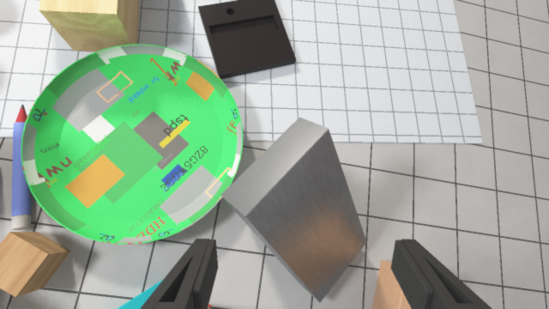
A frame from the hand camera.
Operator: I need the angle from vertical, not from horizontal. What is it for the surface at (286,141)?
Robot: 49 deg.
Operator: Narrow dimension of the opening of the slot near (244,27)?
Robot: 2.2 cm.
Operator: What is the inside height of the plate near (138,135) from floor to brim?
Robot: 2.2 cm.
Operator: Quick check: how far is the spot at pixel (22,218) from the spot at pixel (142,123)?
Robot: 13.5 cm.
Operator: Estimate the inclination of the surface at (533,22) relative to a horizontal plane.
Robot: 0 deg.
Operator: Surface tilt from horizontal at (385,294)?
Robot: 90 deg.
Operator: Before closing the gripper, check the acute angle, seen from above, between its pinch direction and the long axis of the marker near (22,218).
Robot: 80 deg.
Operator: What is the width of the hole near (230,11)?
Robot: 1.0 cm.
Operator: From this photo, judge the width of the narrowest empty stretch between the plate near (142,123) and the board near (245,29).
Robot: 1.3 cm.
